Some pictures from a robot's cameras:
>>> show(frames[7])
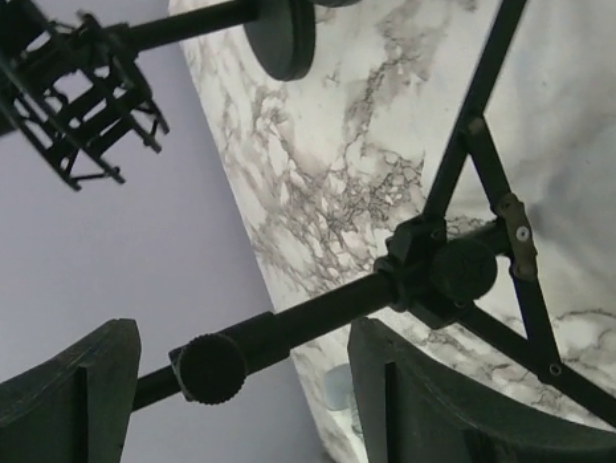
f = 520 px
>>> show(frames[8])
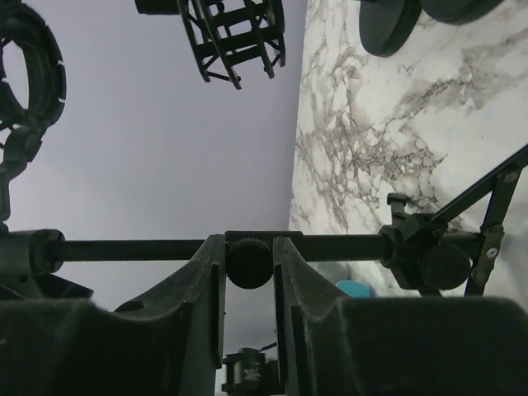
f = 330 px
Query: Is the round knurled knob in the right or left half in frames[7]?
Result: Left.
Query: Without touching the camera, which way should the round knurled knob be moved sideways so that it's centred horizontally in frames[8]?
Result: Left.
